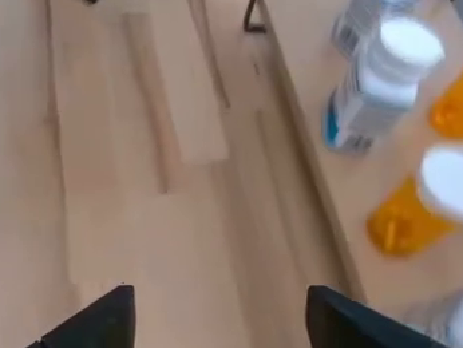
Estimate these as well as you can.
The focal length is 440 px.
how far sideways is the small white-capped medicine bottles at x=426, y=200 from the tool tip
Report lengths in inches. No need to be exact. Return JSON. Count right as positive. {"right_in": 5}
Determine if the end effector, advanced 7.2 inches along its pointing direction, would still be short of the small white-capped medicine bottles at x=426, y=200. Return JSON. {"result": false}
